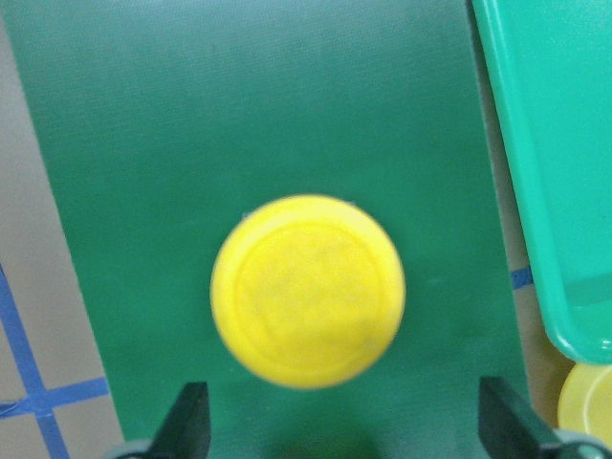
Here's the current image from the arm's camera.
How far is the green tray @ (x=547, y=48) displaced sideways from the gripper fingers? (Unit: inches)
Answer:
Right: 4.0 in.
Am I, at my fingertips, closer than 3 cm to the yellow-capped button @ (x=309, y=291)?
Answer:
No.
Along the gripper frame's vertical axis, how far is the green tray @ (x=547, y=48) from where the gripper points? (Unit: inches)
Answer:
Up: 5.4 in.
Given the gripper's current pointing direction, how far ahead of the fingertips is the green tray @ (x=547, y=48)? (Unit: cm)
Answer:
About 6.8 cm.
